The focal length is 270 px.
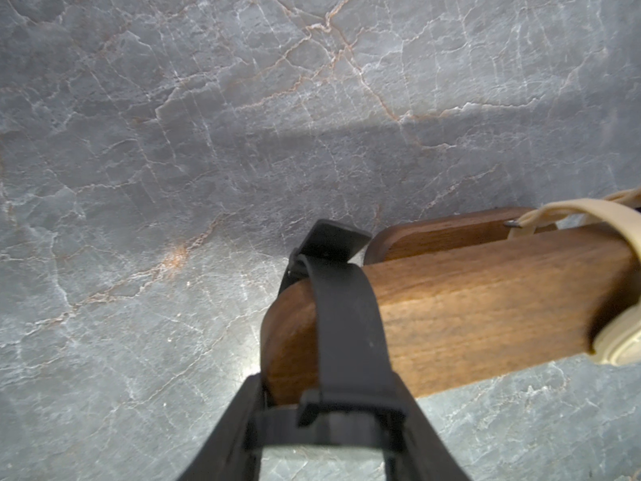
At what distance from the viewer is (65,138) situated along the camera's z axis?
5.40 inches

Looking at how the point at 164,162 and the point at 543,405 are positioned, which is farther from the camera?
the point at 543,405

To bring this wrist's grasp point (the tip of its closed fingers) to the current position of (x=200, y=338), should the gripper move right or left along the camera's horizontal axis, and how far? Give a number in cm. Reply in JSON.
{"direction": "left", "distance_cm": 7.1}

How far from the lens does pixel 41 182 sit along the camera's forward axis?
0.453ft

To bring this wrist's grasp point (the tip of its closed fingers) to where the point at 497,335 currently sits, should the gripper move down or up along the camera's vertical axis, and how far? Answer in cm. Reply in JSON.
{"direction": "up", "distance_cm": 1.7}

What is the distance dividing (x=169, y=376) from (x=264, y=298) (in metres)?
0.073

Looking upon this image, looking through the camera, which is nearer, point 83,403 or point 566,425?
point 83,403

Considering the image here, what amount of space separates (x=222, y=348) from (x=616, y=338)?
0.185 meters

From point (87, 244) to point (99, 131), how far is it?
0.189ft

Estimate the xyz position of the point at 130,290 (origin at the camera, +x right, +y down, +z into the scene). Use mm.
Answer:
(-109, 27, 153)

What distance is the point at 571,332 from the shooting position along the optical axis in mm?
108

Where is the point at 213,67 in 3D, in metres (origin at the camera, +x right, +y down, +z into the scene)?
(-0.058, -0.088, 0.145)

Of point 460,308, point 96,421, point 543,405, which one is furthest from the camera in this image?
point 543,405

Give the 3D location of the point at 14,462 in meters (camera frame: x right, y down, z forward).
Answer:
(-0.179, 0.121, 0.155)

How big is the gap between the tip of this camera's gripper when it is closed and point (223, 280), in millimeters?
91

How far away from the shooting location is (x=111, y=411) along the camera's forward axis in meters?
0.160

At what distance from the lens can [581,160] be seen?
0.637 feet

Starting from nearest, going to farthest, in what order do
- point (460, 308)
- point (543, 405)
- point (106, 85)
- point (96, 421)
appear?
1. point (460, 308)
2. point (106, 85)
3. point (96, 421)
4. point (543, 405)

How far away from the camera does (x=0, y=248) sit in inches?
5.46

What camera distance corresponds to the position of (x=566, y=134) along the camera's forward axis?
189 mm

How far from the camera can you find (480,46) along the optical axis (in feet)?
0.557

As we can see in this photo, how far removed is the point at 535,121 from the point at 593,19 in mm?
73

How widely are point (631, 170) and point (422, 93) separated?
17.5cm

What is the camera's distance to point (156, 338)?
6.26 inches

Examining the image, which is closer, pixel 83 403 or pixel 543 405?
pixel 83 403

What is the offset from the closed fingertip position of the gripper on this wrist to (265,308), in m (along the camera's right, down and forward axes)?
(-0.033, -0.010, 0.072)

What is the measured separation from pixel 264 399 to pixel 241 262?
8.9cm
